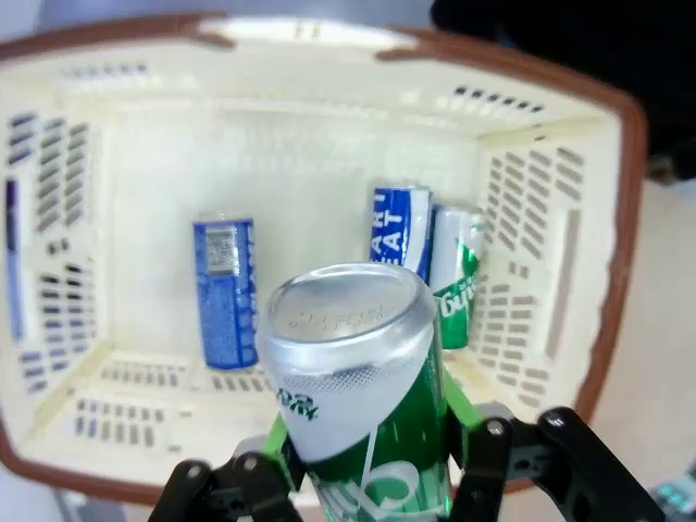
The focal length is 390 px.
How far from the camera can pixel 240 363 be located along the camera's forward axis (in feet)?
1.106

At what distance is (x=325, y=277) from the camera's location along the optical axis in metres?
0.120

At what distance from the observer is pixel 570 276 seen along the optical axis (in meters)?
0.229

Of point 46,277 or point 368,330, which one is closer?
point 368,330

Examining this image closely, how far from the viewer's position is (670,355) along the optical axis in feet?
1.673

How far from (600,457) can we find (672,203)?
54.9cm

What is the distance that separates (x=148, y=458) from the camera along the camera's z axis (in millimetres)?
208

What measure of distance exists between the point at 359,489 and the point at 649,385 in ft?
2.148

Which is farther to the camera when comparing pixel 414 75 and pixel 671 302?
pixel 671 302

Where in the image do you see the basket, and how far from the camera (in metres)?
(566, 273), 0.233 metres

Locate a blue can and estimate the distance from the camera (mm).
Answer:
(226, 288), 307 mm

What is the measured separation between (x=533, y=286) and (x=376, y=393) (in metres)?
0.221

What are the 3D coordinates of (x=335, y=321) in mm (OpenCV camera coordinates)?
(-5, 10, 98)

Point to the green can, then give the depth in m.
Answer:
(362, 405), 0.095 m

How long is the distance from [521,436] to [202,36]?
195mm

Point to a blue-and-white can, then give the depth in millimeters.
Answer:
[400,231], 315 millimeters

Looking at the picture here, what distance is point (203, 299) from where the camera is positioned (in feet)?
1.023

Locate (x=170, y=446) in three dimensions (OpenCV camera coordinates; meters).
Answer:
(-0.123, 0.109, 0.226)

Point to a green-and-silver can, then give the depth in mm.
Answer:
(460, 275), 334 mm

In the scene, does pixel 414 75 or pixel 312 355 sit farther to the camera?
pixel 414 75

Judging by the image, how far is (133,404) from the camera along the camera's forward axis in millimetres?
260

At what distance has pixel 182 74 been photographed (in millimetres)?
197
